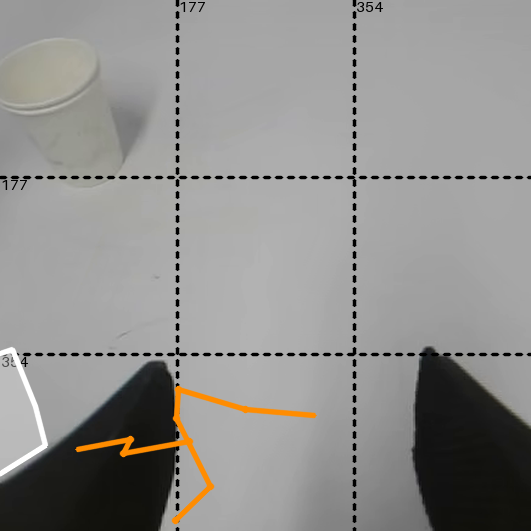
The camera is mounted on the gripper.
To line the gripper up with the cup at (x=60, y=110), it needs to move 0.148 m to the left.
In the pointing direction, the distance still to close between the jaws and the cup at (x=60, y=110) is 0.310 m.
